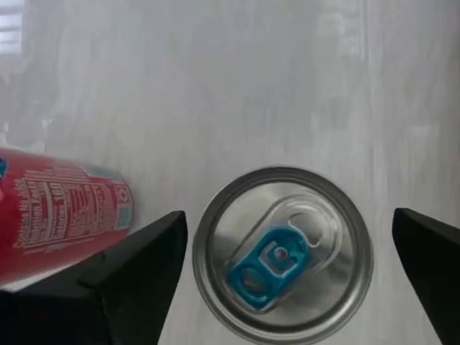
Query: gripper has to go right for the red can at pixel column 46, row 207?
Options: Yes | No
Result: No
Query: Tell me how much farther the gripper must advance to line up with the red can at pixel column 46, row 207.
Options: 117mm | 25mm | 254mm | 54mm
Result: 25mm
